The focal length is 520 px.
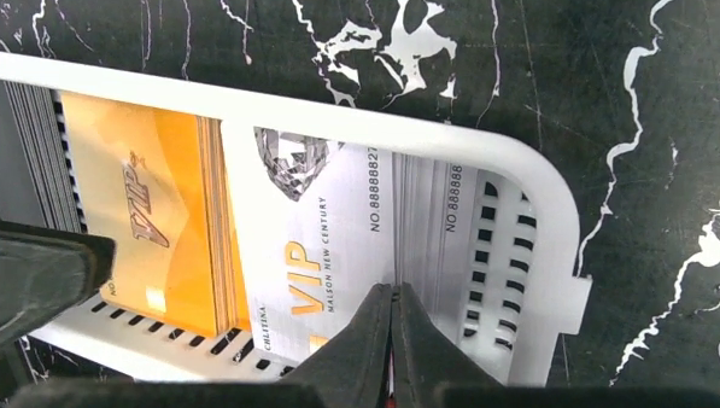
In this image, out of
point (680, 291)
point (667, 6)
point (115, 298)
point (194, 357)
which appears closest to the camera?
point (667, 6)

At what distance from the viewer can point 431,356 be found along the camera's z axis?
3.48 inches

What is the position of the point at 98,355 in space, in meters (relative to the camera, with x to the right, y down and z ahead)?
(-0.096, 0.056, 0.196)

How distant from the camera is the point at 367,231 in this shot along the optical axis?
0.147 m

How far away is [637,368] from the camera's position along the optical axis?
15.2 centimetres

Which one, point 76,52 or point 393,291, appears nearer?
point 393,291

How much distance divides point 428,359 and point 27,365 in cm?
30.9

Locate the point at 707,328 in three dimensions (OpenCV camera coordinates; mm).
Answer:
(99, 35, 140)

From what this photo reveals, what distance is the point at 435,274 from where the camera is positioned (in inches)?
5.91

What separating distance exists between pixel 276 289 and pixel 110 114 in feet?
0.250

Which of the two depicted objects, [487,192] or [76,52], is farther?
[76,52]

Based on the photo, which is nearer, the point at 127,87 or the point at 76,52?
the point at 127,87

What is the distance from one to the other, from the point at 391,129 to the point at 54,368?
27.9cm

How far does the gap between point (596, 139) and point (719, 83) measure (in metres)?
0.030

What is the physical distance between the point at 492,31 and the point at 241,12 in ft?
0.260

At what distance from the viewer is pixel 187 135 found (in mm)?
163

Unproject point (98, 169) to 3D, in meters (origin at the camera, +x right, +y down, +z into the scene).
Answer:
(-0.089, -0.011, 0.184)

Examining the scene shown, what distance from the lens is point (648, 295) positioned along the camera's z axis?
0.471ft

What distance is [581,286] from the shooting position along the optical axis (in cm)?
11.0

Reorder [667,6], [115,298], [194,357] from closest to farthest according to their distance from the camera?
[667,6] → [194,357] → [115,298]

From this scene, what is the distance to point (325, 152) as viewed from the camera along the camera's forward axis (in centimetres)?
14.3

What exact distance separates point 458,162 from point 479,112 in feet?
0.134

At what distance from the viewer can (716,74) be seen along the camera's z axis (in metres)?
0.119
